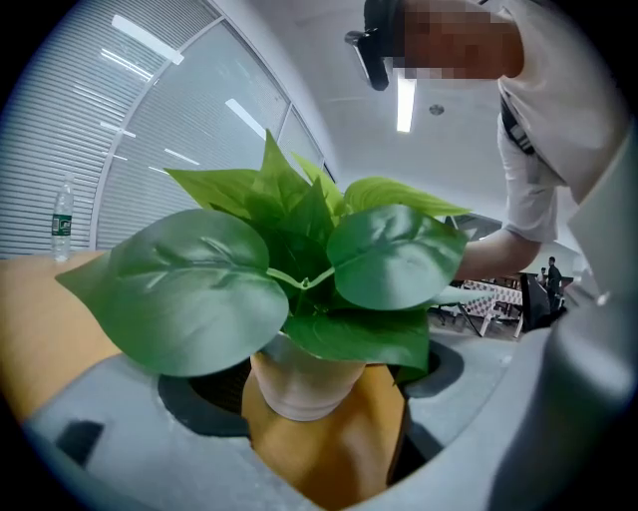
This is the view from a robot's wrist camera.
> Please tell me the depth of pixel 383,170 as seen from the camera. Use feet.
The depth is 9.9 ft.
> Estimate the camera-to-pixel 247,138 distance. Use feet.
Around 3.1 ft.
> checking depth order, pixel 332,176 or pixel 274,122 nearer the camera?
Looks like pixel 274,122.
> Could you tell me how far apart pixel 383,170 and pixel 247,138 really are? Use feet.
It's about 10.0 ft.
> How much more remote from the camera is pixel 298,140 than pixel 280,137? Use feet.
Pixel 298,140 sits 1.0 ft further back.
